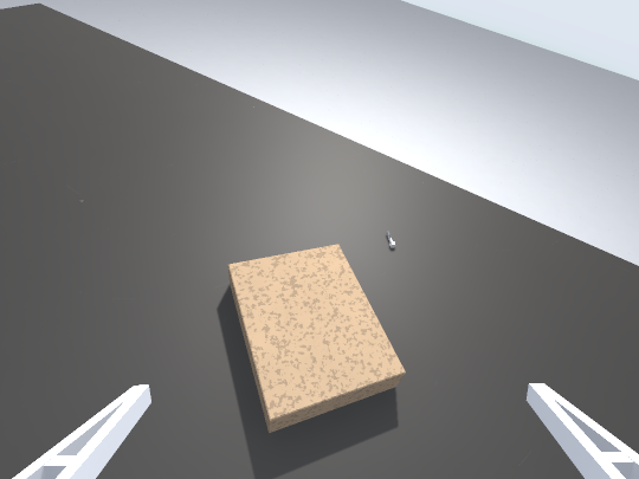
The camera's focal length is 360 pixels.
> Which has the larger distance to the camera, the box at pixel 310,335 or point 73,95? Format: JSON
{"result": "point 73,95"}
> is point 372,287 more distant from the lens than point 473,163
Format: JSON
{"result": false}
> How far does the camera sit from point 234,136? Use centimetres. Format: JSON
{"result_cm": 54.1}
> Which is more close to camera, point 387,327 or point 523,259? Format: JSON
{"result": "point 387,327"}
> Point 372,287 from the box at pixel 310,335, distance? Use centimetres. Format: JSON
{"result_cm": 10.6}
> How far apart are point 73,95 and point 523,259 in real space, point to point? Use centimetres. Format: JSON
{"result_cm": 66.1}
